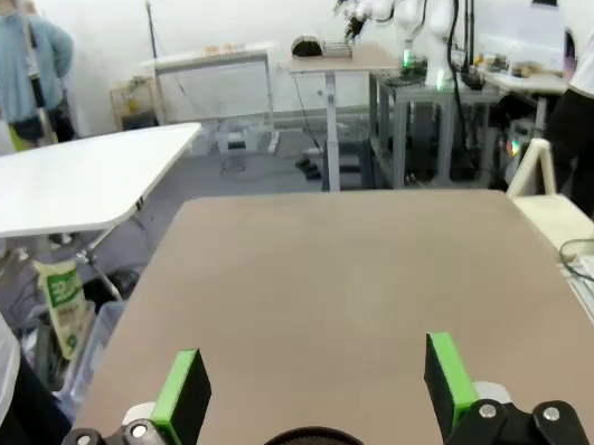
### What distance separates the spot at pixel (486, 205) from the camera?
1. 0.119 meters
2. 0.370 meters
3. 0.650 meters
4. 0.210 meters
3. 0.650 meters

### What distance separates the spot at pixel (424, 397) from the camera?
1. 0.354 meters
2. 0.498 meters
1. 0.354 meters

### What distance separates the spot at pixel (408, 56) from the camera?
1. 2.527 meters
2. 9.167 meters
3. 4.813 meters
1. 2.527 meters

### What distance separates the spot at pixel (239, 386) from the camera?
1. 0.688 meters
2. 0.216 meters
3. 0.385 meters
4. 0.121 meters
3. 0.385 meters

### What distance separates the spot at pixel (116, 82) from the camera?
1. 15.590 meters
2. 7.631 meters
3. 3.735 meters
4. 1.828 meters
3. 3.735 meters

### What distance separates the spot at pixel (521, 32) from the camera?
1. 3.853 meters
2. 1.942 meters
2. 1.942 meters

